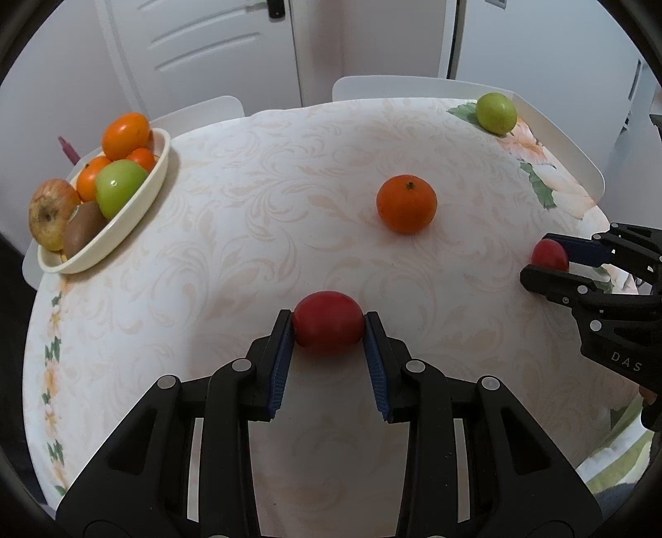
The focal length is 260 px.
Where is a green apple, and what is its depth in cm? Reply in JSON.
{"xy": [495, 111], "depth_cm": 20.1}
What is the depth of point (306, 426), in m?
0.10
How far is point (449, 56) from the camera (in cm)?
26.6
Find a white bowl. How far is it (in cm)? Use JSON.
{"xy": [129, 215], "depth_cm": 14.7}
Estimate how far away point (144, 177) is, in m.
0.16
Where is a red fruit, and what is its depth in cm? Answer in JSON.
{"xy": [327, 320], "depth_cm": 9.8}
